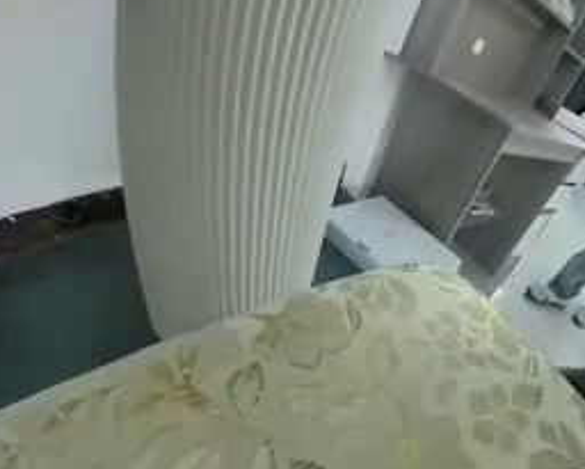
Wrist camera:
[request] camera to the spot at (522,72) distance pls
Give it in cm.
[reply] Approx. 119.5 cm.
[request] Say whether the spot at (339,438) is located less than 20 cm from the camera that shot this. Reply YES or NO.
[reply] YES.
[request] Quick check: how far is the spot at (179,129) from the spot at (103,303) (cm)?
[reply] Approx. 48.5 cm.
